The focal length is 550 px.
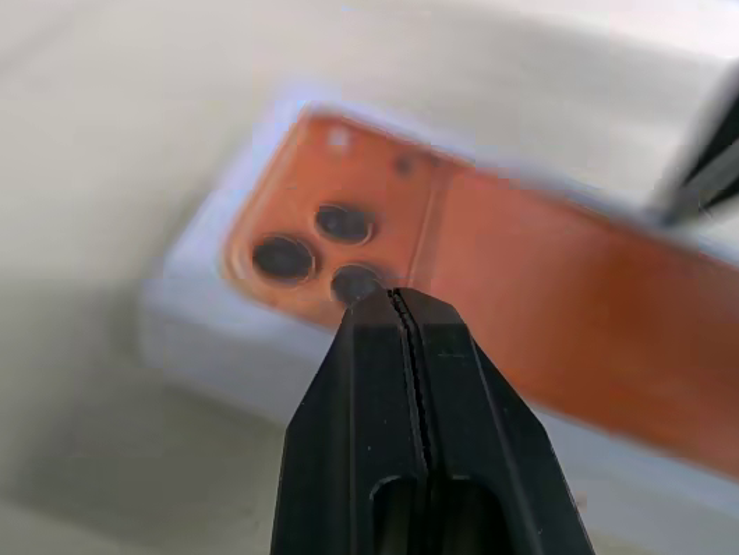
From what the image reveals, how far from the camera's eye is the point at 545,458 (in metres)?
0.06

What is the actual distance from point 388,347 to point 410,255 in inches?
2.28

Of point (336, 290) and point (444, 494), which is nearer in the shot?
point (444, 494)

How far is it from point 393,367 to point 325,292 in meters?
0.05

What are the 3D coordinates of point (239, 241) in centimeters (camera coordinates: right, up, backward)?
(-2.8, 0.8, -11.8)

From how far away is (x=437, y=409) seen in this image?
63mm

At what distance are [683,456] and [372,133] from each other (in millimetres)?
102

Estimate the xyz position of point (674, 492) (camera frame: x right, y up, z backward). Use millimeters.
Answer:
(53, -38, -99)

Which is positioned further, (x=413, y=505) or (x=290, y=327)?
(x=290, y=327)

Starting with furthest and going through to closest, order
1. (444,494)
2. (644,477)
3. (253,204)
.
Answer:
(253,204) > (644,477) > (444,494)

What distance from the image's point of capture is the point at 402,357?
71 millimetres

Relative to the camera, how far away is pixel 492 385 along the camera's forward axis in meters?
0.07

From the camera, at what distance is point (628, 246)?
0.14 metres

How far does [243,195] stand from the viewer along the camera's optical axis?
0.13m

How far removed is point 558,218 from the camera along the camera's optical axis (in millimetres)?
144

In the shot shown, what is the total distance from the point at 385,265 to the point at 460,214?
0.03 m

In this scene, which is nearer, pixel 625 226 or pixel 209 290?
pixel 209 290

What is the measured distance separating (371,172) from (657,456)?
8.7cm

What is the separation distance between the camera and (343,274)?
0.12 metres

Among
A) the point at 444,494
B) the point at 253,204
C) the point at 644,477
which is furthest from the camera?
the point at 253,204

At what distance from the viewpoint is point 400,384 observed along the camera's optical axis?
2.63 inches

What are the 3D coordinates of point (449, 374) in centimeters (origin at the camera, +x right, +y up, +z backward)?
(1.0, -1.2, -6.8)

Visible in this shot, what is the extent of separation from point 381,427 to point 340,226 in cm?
7.3
